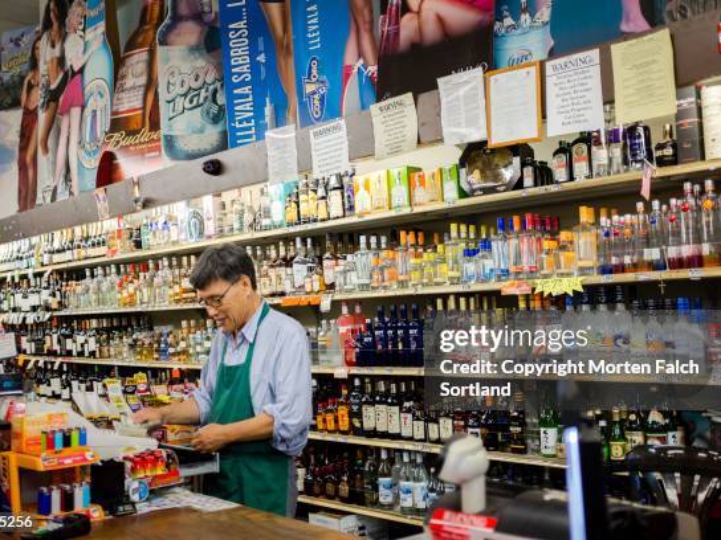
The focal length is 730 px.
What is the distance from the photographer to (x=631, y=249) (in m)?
3.38

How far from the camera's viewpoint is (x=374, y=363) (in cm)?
435

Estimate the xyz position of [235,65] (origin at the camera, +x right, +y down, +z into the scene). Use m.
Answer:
(-0.91, -1.48, 5.26)

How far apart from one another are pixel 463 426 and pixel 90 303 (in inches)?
177

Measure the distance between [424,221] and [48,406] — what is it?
8.26ft

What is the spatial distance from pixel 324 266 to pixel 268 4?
204 centimetres

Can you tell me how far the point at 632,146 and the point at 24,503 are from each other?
287 centimetres

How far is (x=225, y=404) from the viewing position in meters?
3.04

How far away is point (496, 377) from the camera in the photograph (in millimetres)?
3926

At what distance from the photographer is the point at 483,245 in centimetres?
386

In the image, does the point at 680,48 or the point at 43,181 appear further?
the point at 43,181

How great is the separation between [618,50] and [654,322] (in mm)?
1242

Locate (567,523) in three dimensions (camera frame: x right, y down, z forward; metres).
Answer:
(0.29, 0.35, 1.01)

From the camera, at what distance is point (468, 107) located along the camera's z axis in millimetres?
3820

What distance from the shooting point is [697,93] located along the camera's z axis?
309 cm

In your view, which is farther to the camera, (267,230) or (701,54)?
(267,230)

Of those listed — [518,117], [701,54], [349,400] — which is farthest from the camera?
[349,400]

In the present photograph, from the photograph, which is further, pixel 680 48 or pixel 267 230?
pixel 267 230

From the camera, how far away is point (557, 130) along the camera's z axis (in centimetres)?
343

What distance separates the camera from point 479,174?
3.82 meters

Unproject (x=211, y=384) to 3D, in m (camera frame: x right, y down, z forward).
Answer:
(-0.69, 0.53, 3.36)

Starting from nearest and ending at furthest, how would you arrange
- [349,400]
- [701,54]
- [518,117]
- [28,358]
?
[701,54], [518,117], [349,400], [28,358]

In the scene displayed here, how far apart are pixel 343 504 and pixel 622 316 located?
209cm
